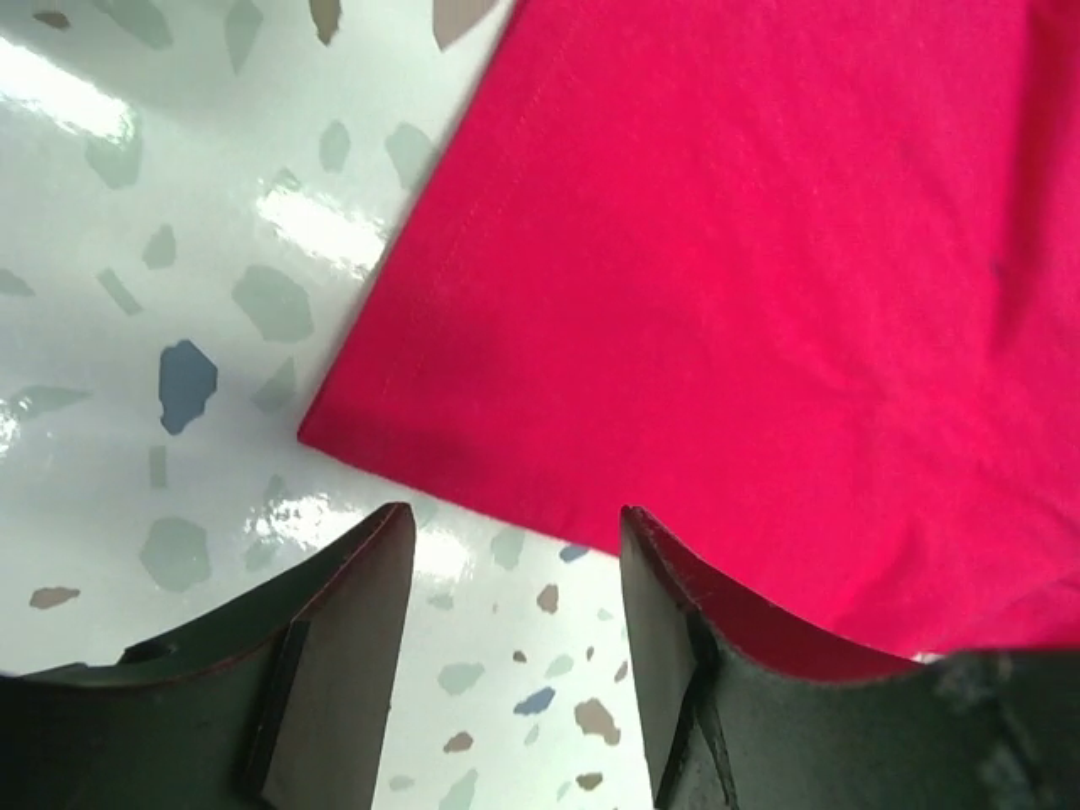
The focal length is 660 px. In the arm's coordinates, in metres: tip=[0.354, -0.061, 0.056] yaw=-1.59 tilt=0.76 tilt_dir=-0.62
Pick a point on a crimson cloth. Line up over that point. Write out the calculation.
Crimson cloth: at (733, 269)
Where the gripper would land: (441, 461)
Offset right in the image: about 0.107 m
Offset up in the image: about 0.054 m
Image right, in the arm's axes = (cos(yaw), sin(yaw)) = (cos(-1.59), sin(-1.59)) = (-0.019, -1.000)
Image up, in the arm's axes = (-sin(yaw), cos(yaw)) = (1.000, -0.019)
Move = offset right * image right + offset up * image up = 0.107 * (-0.019, -1.000) + 0.054 * (1.000, -0.019) = (0.052, -0.108) m
Target = tip + move = (0.354, -0.061) + (0.052, -0.108) = (0.406, -0.169) m
Distance to move = sqrt(0.052^2 + (-0.108)^2) = 0.120 m
Already lined up (within 0.02 m)? 0.120 >= 0.02, so no
